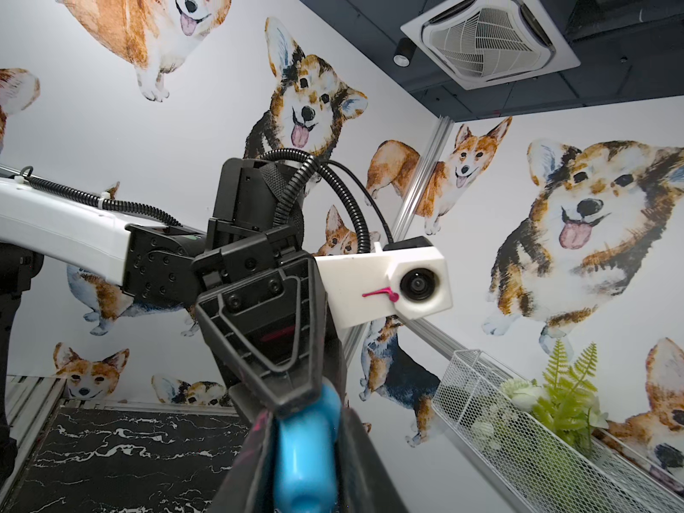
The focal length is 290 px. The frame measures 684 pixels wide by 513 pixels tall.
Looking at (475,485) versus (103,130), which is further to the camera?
(475,485)

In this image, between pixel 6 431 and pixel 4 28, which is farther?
pixel 4 28

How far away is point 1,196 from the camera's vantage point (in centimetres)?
22.2

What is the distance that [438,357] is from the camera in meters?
0.722

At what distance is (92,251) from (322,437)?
25.7 centimetres

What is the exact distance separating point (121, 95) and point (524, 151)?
0.869 meters

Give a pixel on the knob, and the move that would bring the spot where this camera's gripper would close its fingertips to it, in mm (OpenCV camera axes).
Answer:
(307, 453), offset (1, -3, -19)

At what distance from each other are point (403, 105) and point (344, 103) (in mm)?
186

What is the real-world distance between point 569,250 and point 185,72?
0.823m

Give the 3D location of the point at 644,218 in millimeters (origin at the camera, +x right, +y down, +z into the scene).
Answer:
(488, -58, 529)

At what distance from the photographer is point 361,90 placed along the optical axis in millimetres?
753

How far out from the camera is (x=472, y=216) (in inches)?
30.08

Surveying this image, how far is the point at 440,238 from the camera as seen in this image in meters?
0.821

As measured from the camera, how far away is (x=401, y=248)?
0.668 feet

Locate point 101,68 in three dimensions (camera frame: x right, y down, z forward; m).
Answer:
(-0.458, -0.333, 0.498)

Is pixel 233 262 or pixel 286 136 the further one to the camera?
pixel 286 136

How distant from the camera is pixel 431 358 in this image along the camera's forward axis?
0.737 meters

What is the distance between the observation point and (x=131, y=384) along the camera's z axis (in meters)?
0.666
